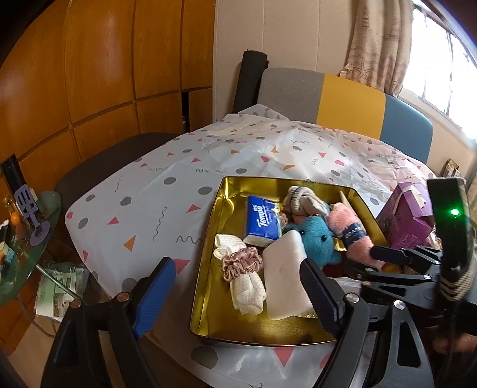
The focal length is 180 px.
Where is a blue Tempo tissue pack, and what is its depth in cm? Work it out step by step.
Location: (262, 221)
Endpoints: (246, 220), (279, 223)
Size in pixels = √((279 − 246)² + (223 − 220)²) = 33 px
Actual size ≈ 4.8 cm
Distance from the camera = focal length × actual size ÷ size in pixels = 180 × 4.8 ÷ 33 = 26.2 cm
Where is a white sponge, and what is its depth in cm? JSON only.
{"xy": [283, 281], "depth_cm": 18.4}
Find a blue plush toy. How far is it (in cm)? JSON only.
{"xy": [319, 238], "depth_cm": 21.2}
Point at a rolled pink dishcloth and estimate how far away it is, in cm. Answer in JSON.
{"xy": [348, 229], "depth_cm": 22.4}
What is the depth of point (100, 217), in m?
0.31
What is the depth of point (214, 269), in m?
0.24
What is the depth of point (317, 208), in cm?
23.5
